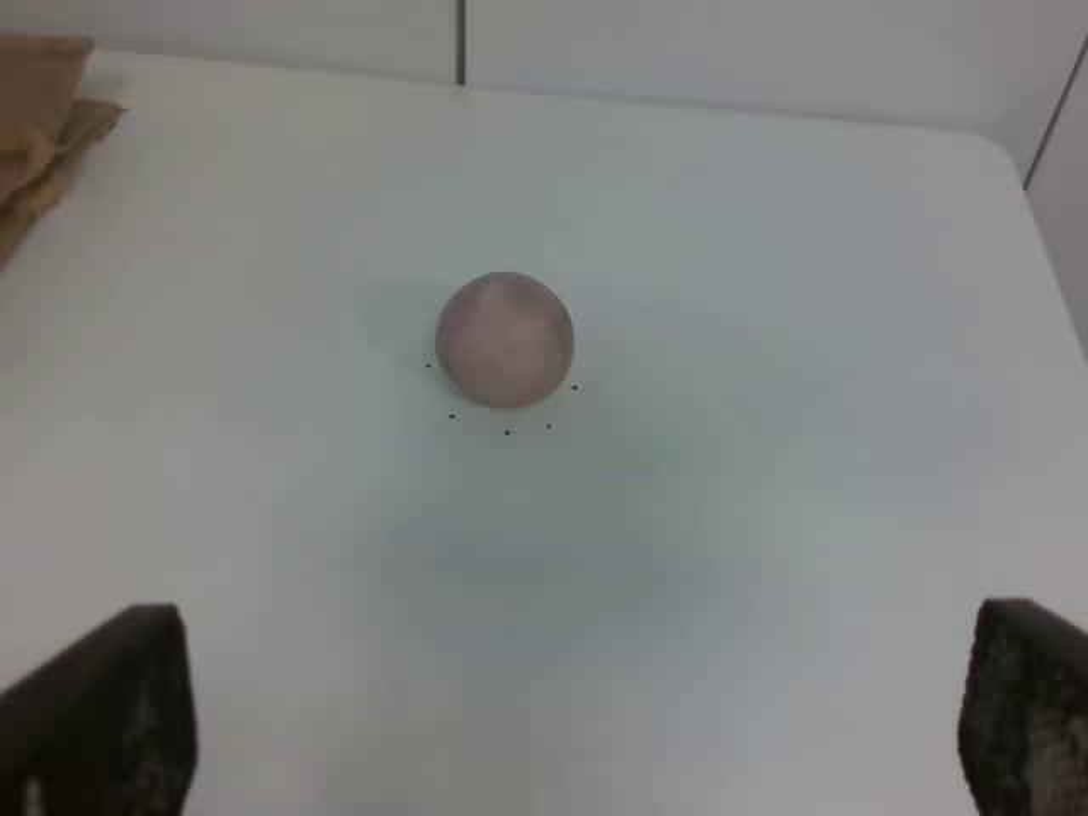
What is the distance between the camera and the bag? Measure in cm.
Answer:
Roughly 61 centimeters
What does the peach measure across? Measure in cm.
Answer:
Roughly 7 centimeters
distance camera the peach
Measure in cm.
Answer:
Roughly 48 centimeters
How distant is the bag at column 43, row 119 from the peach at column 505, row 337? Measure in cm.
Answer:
Roughly 34 centimeters
